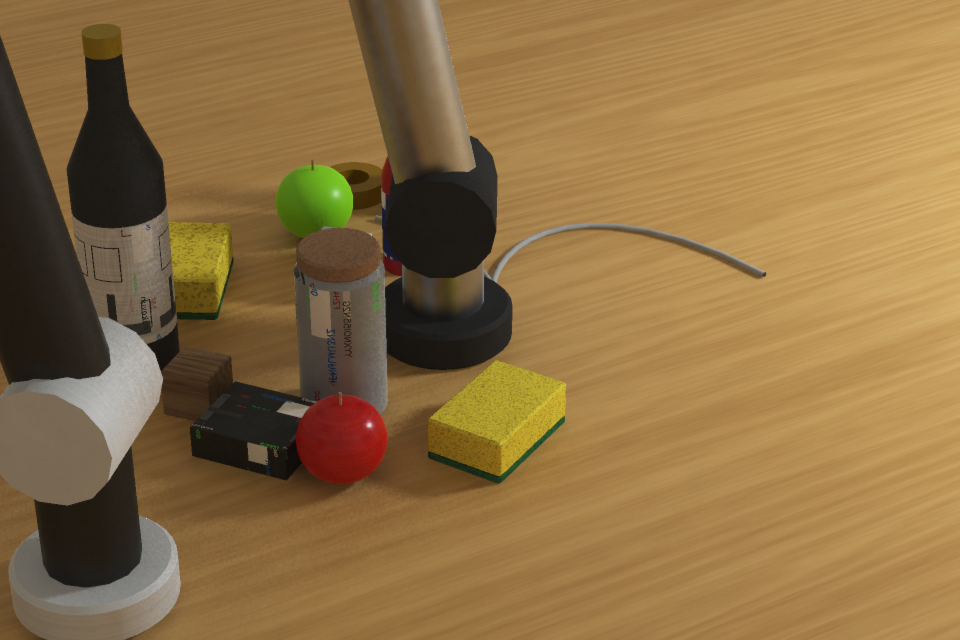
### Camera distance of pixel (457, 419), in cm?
about 153 cm

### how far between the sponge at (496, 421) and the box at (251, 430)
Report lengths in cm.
about 19 cm

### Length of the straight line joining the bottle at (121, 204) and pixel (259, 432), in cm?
about 21 cm

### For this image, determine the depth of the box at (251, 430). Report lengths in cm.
about 153 cm

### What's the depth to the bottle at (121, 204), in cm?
about 155 cm

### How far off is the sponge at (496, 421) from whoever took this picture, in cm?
about 153 cm

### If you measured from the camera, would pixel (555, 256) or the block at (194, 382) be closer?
the block at (194, 382)

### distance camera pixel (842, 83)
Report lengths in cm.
about 216 cm

